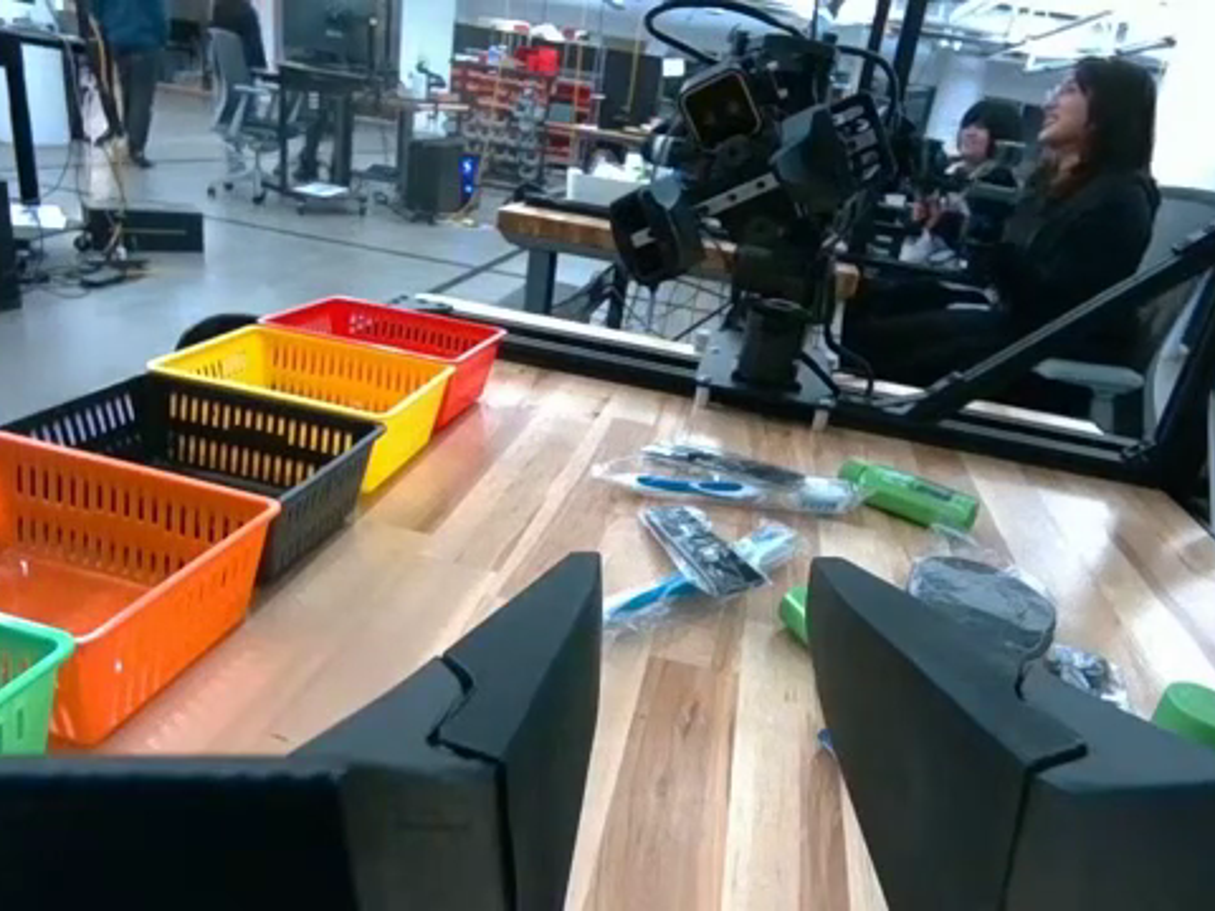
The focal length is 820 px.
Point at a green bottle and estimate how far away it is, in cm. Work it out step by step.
Position in the image: (902, 494)
Edges: (840, 471), (973, 521)
Span in the image = √((973 - 840)² + (521 - 471)²) = 142 px
Physical span ≈ 10.0 cm
Depth = focal length × physical span / span in the image = 820 × 10.0 / 142 = 57.7 cm
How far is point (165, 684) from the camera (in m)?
0.323
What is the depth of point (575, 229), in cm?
174.0
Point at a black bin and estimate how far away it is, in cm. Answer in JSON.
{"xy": [284, 451], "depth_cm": 47.0}
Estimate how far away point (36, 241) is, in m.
3.726
